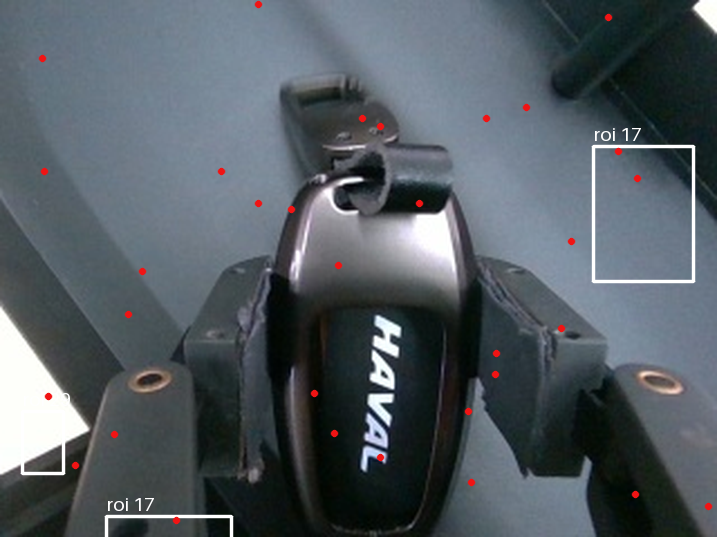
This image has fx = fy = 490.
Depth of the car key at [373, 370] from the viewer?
Depth: 8.3 centimetres.
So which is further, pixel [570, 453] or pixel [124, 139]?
Pixel [124, 139].
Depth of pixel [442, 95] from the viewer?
That's 13.4 centimetres.
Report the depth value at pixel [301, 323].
Estimated at 8.1 centimetres.
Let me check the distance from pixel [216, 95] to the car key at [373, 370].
They're about 9.0 centimetres apart.
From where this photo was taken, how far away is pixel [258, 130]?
13.0 centimetres.
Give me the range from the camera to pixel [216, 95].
Maybe 13.0 centimetres.
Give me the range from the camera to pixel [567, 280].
Looks like 13.1 centimetres.
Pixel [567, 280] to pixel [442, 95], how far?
Around 6.0 centimetres, point to point.
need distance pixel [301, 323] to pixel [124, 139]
8.3 centimetres
